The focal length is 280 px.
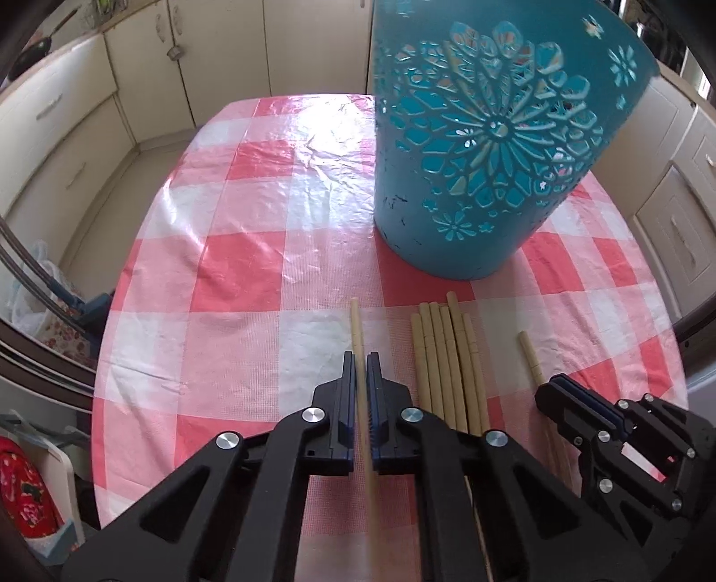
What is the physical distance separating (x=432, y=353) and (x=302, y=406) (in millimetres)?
68

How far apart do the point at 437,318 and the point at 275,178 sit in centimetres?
15.2

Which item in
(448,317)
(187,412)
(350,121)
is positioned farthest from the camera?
(350,121)

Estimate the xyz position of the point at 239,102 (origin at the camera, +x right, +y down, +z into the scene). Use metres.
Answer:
(-0.145, -0.233, 0.260)

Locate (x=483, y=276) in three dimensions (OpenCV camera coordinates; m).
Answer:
(0.077, -0.009, 0.155)

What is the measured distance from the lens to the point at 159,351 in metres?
0.121

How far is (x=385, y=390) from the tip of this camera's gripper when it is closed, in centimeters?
4.0

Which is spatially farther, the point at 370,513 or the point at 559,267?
the point at 559,267

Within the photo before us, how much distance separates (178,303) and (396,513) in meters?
0.158

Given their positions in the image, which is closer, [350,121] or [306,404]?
[306,404]

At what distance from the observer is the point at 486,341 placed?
138mm

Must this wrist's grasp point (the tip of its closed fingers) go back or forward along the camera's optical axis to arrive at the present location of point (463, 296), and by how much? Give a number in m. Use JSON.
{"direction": "forward", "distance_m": 0.022}

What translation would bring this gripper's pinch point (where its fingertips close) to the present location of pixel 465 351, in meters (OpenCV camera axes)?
(0.057, -0.003, 0.004)

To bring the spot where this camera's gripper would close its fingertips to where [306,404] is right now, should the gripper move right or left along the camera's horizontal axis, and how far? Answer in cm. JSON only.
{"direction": "left", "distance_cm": 2.3}

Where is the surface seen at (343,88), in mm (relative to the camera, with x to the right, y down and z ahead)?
(-48, -766, 839)

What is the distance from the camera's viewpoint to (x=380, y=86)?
9.2 centimetres

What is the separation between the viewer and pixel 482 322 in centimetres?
14.4

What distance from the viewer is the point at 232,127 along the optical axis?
0.228m

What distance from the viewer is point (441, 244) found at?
13.3 cm

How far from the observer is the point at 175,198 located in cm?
17.5

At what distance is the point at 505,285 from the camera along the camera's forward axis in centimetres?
15.7

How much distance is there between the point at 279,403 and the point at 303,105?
294mm

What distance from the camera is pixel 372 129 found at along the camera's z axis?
0.774ft

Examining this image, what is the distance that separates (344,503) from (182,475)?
0.079 meters

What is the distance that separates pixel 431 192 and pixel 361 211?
77mm

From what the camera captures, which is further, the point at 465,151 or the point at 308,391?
the point at 308,391

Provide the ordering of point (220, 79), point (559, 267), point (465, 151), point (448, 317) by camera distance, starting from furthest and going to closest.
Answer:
1. point (220, 79)
2. point (559, 267)
3. point (448, 317)
4. point (465, 151)
